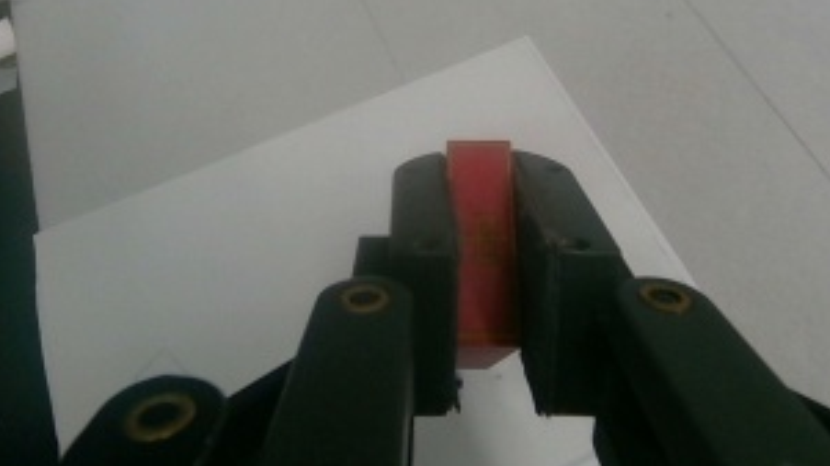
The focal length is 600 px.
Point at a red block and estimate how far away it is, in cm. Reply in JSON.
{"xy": [483, 241], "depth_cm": 9.5}
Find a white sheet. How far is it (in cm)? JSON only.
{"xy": [255, 241], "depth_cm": 15.6}
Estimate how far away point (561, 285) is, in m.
0.075
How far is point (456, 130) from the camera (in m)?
0.168
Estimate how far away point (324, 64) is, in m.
0.180
